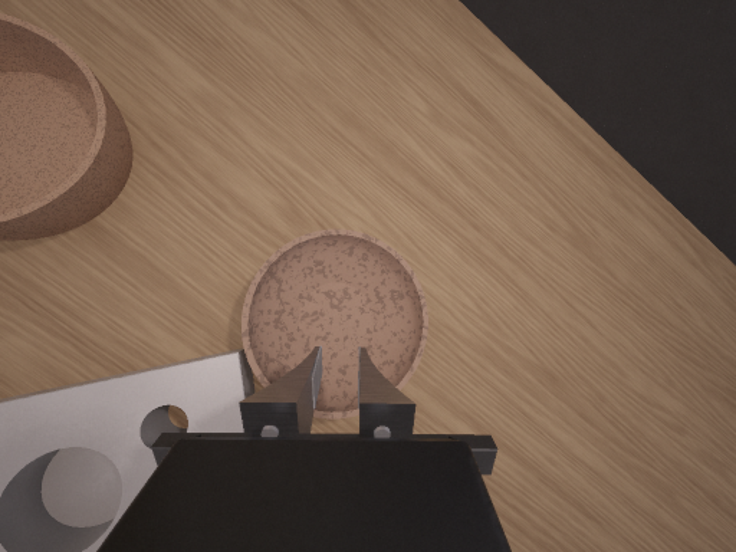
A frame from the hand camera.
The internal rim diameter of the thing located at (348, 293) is 11 centimetres.
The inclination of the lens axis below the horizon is 74 degrees.
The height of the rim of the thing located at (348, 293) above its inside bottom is 3 centimetres.
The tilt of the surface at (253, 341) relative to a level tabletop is 66 degrees.
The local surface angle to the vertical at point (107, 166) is 3 degrees.
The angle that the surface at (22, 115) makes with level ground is 0 degrees.
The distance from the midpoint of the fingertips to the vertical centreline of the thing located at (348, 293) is 2 centimetres.
